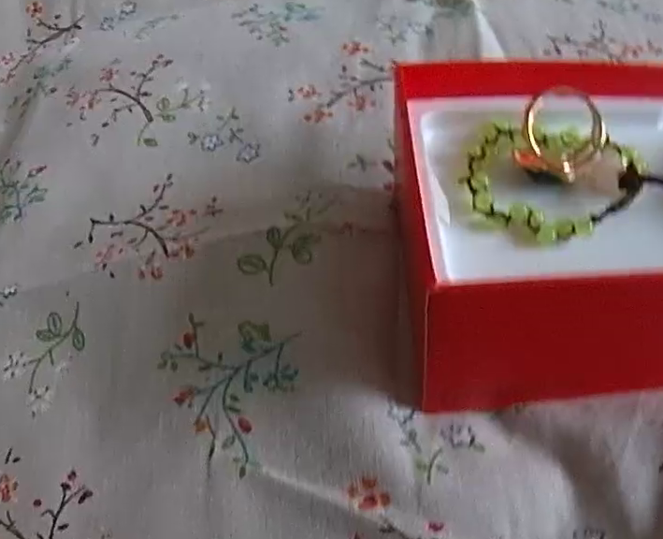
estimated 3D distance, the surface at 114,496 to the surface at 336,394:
7cm
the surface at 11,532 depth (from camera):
19cm
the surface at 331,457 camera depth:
18cm
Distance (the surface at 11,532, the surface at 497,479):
15cm
